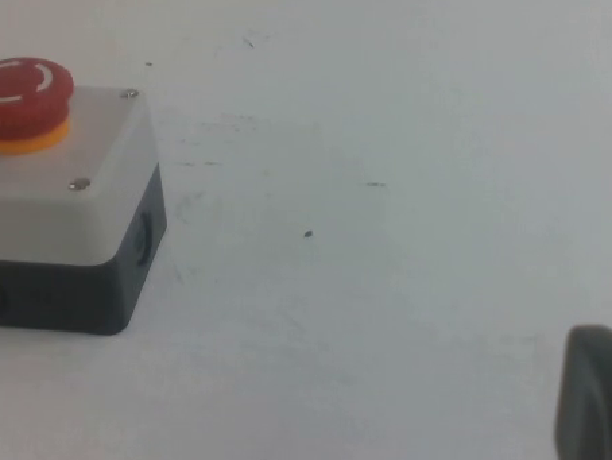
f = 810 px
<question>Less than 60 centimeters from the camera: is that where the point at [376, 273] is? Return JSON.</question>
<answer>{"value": true}</answer>
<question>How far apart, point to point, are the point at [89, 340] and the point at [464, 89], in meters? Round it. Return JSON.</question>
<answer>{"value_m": 0.25}</answer>
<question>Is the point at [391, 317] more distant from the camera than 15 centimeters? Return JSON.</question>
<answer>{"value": true}</answer>
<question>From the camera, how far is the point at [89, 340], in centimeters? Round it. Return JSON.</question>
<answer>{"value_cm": 30}</answer>
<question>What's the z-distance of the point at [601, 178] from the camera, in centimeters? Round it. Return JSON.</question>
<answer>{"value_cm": 38}</answer>
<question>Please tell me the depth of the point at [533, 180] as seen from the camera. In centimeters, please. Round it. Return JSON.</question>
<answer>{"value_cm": 38}</answer>
